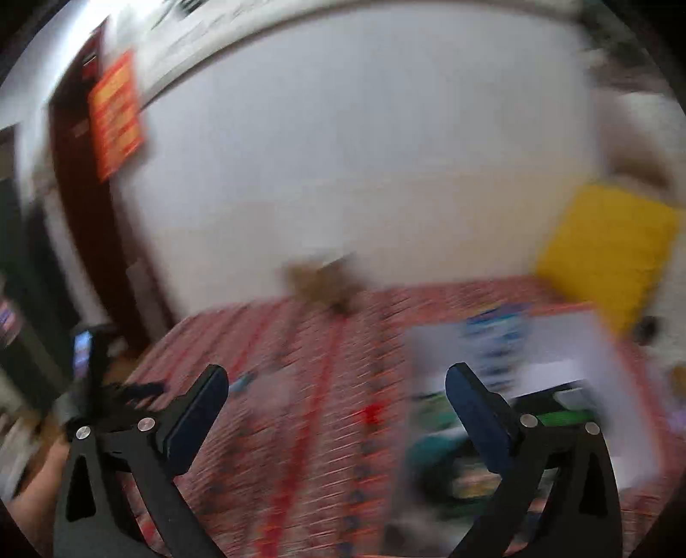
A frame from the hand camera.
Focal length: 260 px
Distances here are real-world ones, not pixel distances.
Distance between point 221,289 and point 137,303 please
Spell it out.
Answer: Six hundred fifty-two millimetres
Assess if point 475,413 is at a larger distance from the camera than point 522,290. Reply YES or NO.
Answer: NO
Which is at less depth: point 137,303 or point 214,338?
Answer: Point 214,338
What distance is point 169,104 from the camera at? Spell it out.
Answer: Five hundred forty-one millimetres
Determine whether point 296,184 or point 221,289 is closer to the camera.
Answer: Point 296,184
